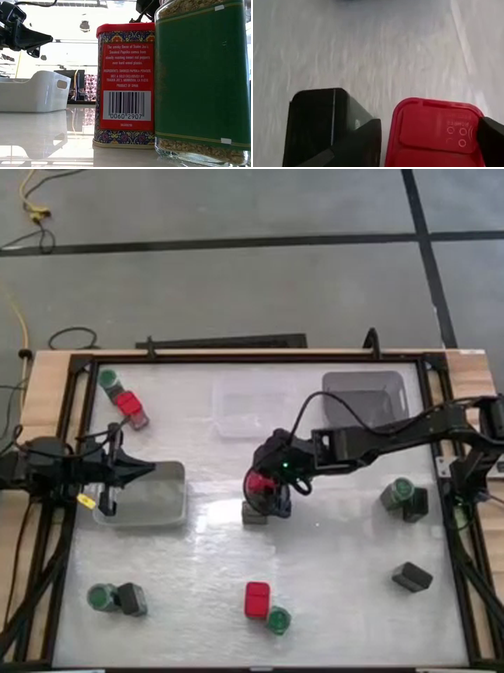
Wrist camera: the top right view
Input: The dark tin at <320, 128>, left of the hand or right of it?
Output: That's left.
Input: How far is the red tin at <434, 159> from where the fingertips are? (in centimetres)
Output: 1.4 centimetres in a straight line.
